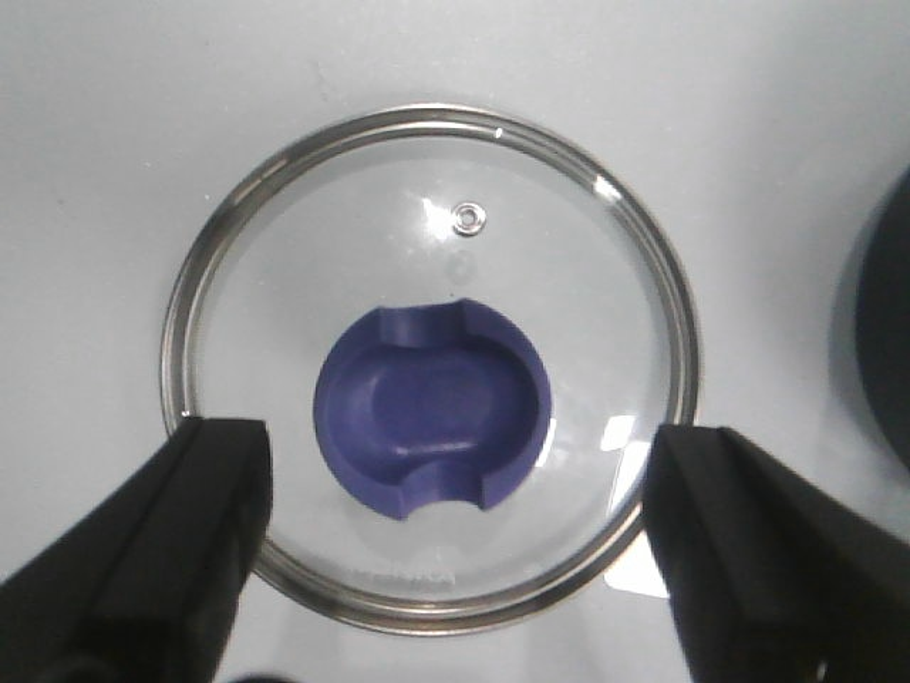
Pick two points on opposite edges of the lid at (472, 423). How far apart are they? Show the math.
Physical size ≈ 17.3 cm
Endpoints: (299, 143), (575, 588)
Size in pixels = √((575 − 299)² + (588 − 143)²) = 524 px
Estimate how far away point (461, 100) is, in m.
0.225
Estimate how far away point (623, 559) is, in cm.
24.1
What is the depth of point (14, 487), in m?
0.234
